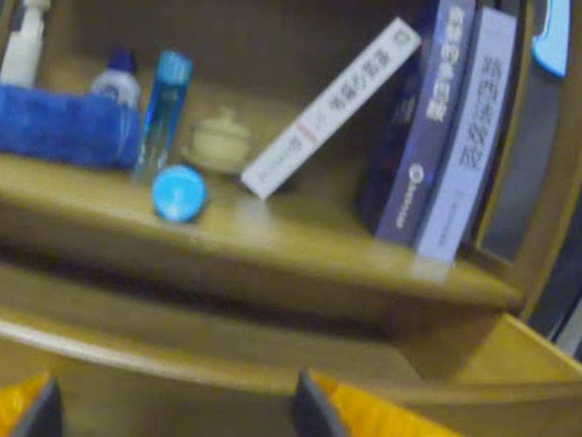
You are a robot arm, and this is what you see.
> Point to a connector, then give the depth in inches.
I can't spot any connector.
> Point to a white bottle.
[25, 39]
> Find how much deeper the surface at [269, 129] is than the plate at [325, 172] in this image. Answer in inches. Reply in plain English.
This image doesn't seem to have a plate in it.
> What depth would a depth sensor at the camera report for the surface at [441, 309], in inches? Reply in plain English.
Depth: 17 inches.
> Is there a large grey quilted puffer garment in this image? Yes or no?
no
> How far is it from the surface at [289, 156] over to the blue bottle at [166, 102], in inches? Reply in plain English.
The distance is about 7 inches.
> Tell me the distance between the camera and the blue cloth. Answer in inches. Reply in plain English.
Close to 13 inches.
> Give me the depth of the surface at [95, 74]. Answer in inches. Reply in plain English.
It's about 22 inches away.
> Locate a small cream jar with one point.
[221, 138]
